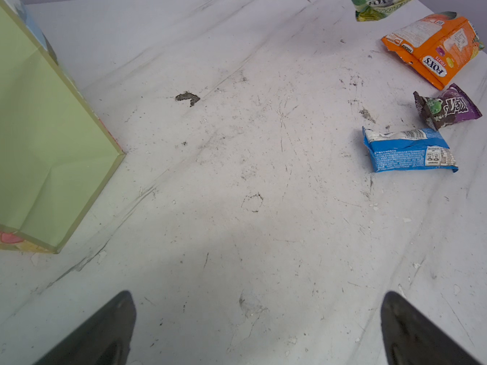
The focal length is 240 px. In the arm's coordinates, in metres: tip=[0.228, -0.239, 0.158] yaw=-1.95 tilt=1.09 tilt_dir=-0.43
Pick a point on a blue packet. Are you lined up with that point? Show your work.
Blue packet: pixel (408, 151)
Where the gripper would land if it went straight down: (239, 333)
Gap right in the image: about 0.199 m
Gap up in the image: about 0.176 m
Image right, in the arm's axes = (cos(yaw), sin(yaw)) = (cos(-1.95), sin(-1.95)) = (-0.370, -0.929)
Image up, in the arm's axes = (-sin(yaw), cos(yaw)) = (0.929, -0.370)
Move = gap right * image right + gap up * image up = 0.199 * (-0.370, -0.929) + 0.176 * (0.929, -0.370) = (0.090, -0.250) m
New position = tip + move = (0.228, -0.239) + (0.090, -0.250) = (0.318, -0.489) m
Length of the move = sqrt(0.090^2 + (-0.250)^2) = 0.266 m
Lined up (within 0.02 m)? 0.266 >= 0.02, so no
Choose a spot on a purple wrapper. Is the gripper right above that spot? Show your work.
Purple wrapper: pixel (448, 107)
Where the gripper would land if it went straight down: (239, 333)
Gap right in the image: about 0.275 m
Gap up in the image: about 0.243 m
Image right, in the arm's axes = (cos(yaw), sin(yaw)) = (cos(-1.95), sin(-1.95)) = (-0.370, -0.929)
Image up, in the arm's axes = (-sin(yaw), cos(yaw)) = (0.929, -0.370)
Move = gap right * image right + gap up * image up = 0.275 * (-0.370, -0.929) + 0.243 * (0.929, -0.370) = (0.124, -0.345) m
New position = tip + move = (0.228, -0.239) + (0.124, -0.345) = (0.352, -0.584) m
Length of the move = sqrt(0.124^2 + (-0.345)^2) = 0.367 m
Lined up (within 0.02 m)? 0.367 >= 0.02, so no
